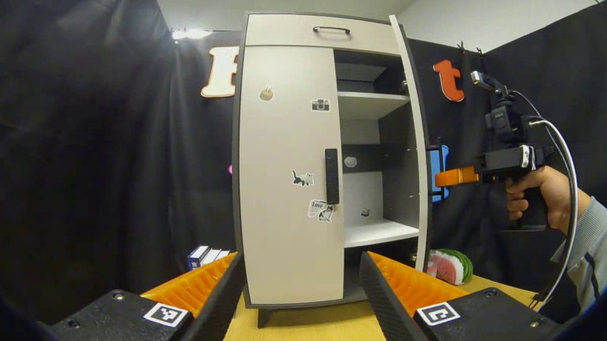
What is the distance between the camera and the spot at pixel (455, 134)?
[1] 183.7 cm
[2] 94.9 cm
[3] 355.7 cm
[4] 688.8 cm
[2] 94.9 cm
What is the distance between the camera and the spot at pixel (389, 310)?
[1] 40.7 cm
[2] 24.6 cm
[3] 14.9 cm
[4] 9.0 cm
[4] 9.0 cm
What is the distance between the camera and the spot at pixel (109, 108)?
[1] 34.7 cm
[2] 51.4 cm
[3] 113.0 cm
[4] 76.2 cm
[2] 51.4 cm
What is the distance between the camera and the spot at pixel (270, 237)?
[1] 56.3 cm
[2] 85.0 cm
[1] 56.3 cm
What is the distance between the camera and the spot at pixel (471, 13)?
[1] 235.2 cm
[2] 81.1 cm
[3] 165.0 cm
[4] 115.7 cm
[4] 115.7 cm
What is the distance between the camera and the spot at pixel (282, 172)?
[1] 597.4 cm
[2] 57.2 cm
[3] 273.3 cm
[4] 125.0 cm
[2] 57.2 cm
